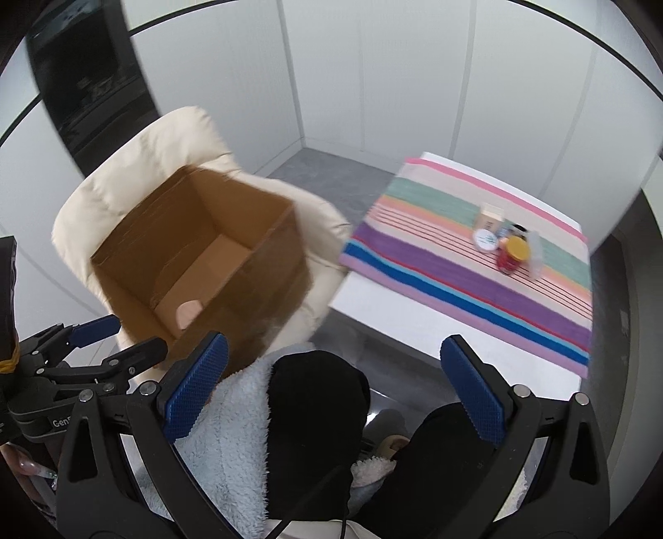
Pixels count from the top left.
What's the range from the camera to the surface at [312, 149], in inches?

59 inches

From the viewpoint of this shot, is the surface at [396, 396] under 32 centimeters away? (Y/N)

N

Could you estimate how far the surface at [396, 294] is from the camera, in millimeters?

431 millimeters

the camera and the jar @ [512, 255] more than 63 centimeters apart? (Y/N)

N

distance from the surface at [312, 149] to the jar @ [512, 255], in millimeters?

1389 millimeters

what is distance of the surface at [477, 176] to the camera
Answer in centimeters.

59 centimeters

